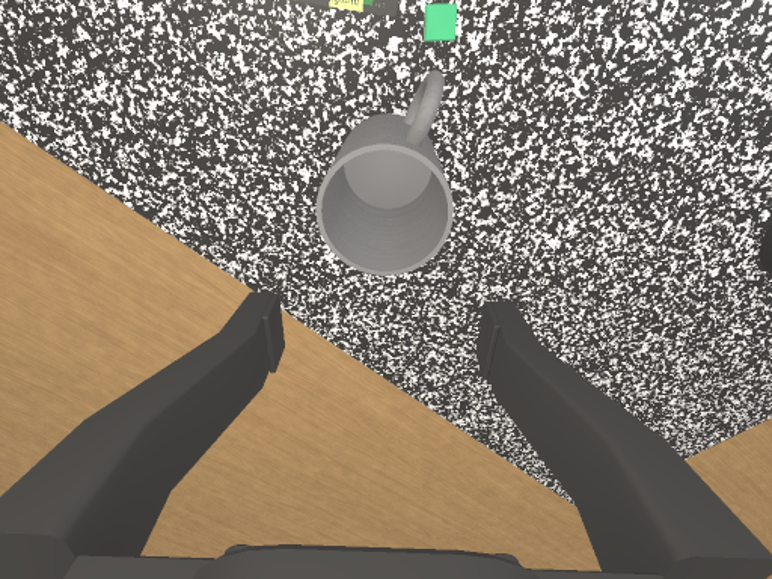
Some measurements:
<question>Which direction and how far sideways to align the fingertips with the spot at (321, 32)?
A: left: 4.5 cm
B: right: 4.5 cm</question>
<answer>A</answer>
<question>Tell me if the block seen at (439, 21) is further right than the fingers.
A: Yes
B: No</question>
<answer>A</answer>
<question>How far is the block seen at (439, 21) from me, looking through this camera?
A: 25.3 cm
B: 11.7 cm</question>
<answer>A</answer>
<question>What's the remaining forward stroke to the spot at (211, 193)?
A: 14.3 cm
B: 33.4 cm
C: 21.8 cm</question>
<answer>C</answer>
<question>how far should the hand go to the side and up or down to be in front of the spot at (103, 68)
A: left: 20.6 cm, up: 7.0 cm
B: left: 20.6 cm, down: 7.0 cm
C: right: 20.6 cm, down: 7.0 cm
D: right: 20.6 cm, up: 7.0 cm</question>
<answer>A</answer>
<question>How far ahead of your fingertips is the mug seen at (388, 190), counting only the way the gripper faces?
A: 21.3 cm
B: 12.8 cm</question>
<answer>A</answer>
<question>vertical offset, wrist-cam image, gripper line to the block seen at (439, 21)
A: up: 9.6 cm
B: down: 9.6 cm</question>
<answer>A</answer>
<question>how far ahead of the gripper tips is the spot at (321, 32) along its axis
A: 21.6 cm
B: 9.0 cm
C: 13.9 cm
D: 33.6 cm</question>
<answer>A</answer>
